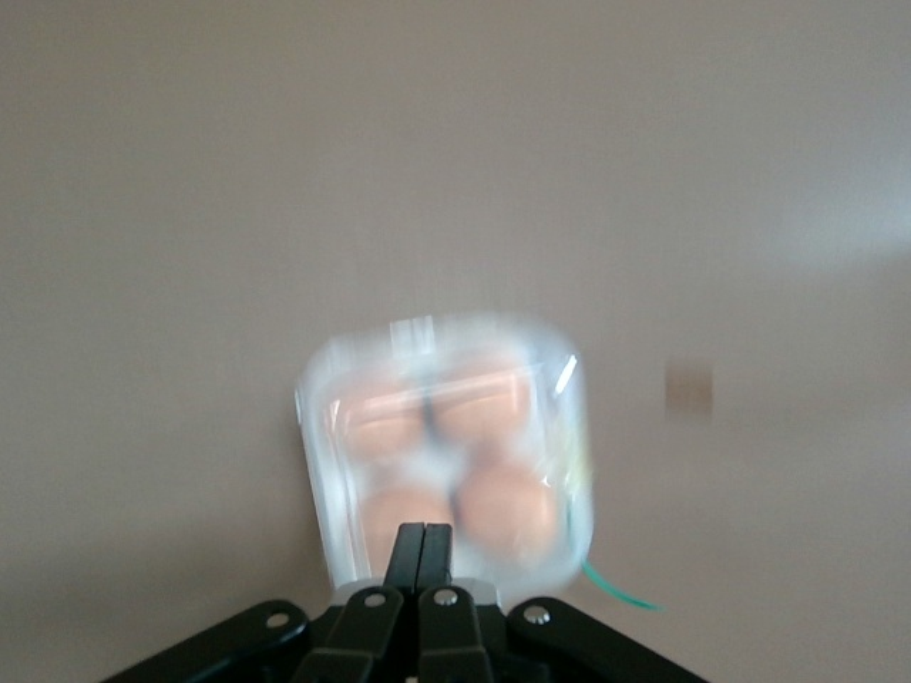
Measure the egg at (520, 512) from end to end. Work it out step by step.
Physical span ≈ 4.3 cm
Endpoints: (457, 512), (557, 512)
Span in pixels = 557 − 457 = 100 px
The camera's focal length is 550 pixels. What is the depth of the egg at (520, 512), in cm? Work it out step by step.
Distance = focal length × physical span / span in pixels = 550 × 4.3 / 100 = 23.6 cm
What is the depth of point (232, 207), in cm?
25.2
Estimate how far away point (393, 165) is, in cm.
27.4
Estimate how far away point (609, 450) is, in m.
0.28
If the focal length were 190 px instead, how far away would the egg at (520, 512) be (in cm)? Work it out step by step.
Distance = focal length × physical span / span in pixels = 190 × 4.3 / 100 = 8.2 cm
